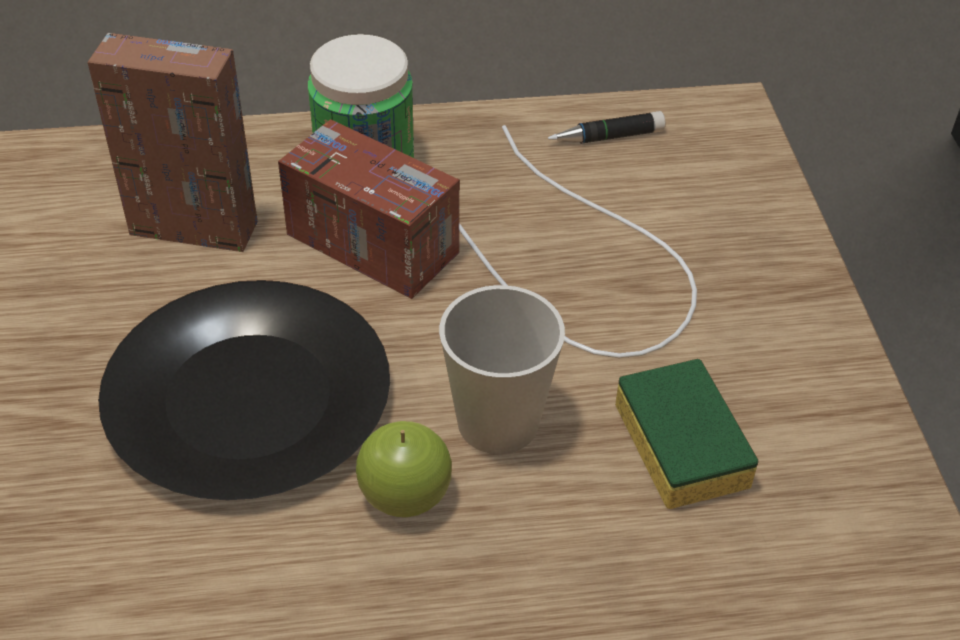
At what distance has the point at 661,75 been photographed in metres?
2.628

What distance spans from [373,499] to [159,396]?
0.607ft

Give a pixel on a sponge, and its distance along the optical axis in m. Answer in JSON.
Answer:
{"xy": [685, 433], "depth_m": 0.848}

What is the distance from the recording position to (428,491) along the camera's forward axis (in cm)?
80.3

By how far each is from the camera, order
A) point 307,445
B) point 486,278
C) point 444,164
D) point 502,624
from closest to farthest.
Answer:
point 502,624
point 307,445
point 486,278
point 444,164

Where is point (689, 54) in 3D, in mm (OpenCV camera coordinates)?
(432, -547, 2680)

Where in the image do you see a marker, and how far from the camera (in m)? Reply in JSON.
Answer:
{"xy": [613, 128], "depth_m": 1.091}

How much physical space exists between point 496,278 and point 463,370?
19.0 cm

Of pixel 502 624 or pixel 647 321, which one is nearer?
pixel 502 624

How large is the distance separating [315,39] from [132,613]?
6.755 feet

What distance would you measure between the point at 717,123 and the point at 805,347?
26.2 centimetres

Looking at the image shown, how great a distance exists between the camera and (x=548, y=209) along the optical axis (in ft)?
3.414

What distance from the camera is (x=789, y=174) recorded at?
1.076m

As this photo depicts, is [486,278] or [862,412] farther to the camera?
[486,278]

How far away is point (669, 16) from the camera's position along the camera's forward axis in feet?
9.101

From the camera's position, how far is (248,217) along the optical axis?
0.999 metres

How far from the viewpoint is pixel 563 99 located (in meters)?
1.140

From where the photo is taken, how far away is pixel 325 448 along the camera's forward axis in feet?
2.809

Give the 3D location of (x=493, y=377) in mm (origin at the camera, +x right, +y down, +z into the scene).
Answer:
(8, 35, 797)
